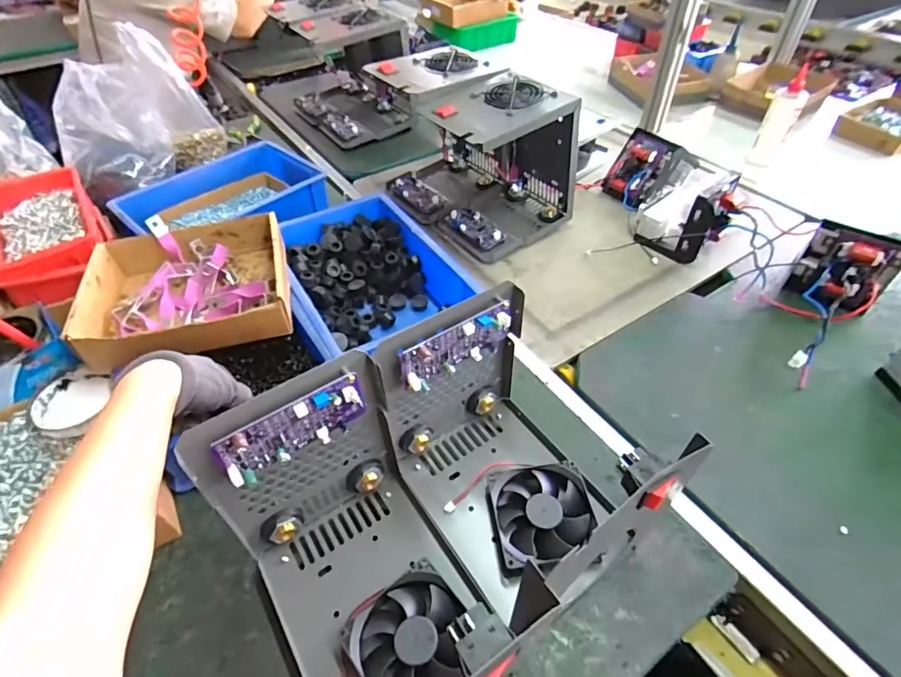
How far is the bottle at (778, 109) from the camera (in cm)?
92.0
